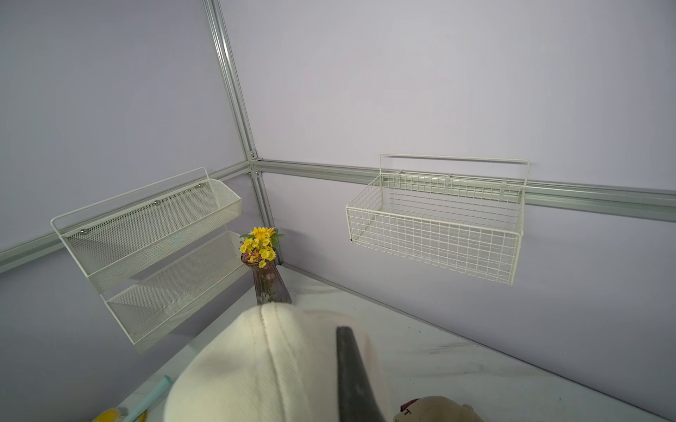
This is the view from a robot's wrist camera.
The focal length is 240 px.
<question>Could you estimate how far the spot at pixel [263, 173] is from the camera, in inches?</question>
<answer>Approximately 32.6 in</answer>
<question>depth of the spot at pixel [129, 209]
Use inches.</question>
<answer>Approximately 21.8 in</answer>
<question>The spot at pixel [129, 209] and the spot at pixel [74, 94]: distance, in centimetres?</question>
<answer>Approximately 23.5 cm</answer>
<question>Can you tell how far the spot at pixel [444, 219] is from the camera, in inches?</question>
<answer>Approximately 20.0 in</answer>
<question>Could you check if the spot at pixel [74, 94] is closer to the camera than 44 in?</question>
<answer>Yes</answer>
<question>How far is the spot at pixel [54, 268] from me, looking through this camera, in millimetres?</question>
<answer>Approximately 482 mm</answer>
